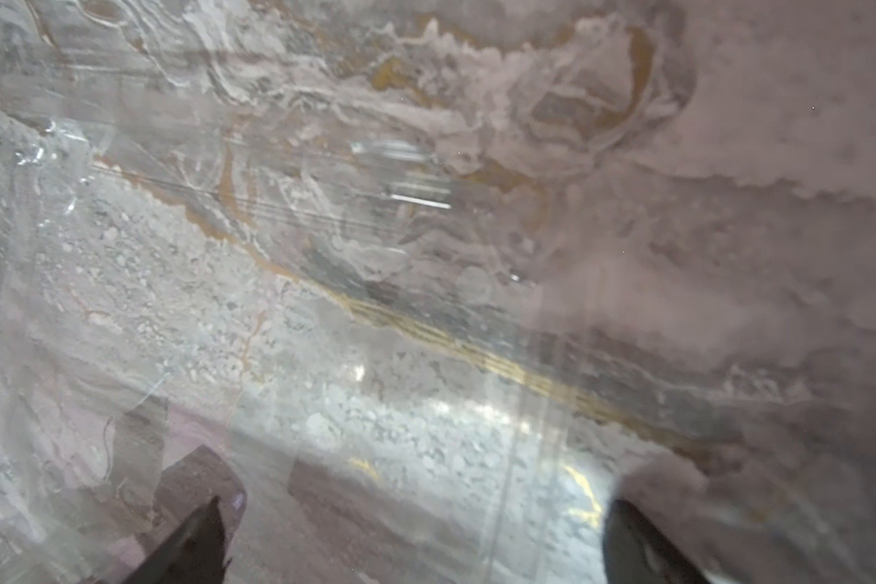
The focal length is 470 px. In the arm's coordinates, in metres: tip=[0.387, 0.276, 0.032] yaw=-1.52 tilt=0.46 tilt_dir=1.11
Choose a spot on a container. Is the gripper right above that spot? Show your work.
Container: at (206, 317)
Spot straight below the gripper: (439, 471)
Gap right in the image ≈ -0.069 m
Gap up in the image ≈ 0.027 m
Image right, in the arm's axes = (cos(yaw), sin(yaw)) = (cos(-1.52), sin(-1.52)) = (0.051, -0.999)
Image up, in the arm's axes = (-sin(yaw), cos(yaw)) = (0.999, 0.051)
Move = gap right · image right + gap up · image up = -0.069 · (0.051, -0.999) + 0.027 · (0.999, 0.051) = (0.023, 0.070) m
Goal = tip + move = (0.387, 0.276) + (0.023, 0.070) = (0.410, 0.346) m
Length of the move = √(0.023² + 0.070²) = 0.074 m
Lined up (within 0.02 m)? 0.074 ≥ 0.02, so no
